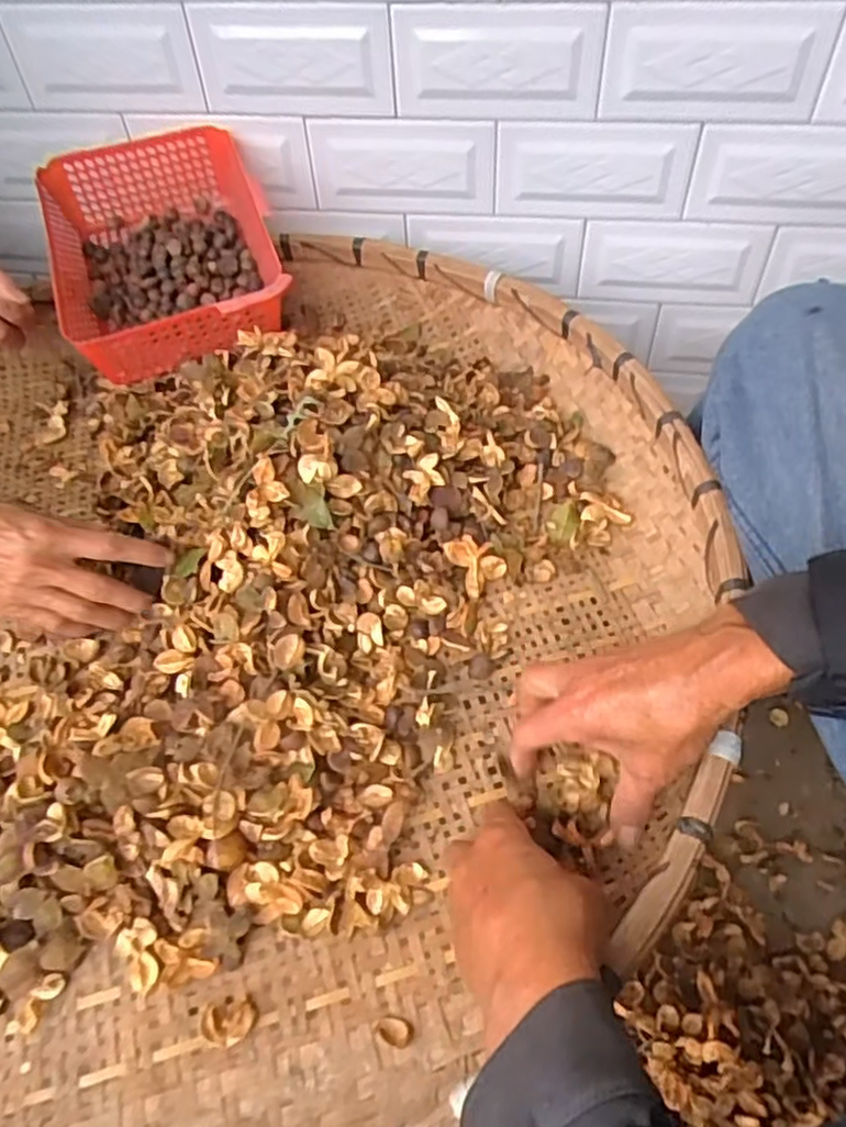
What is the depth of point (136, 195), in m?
0.698
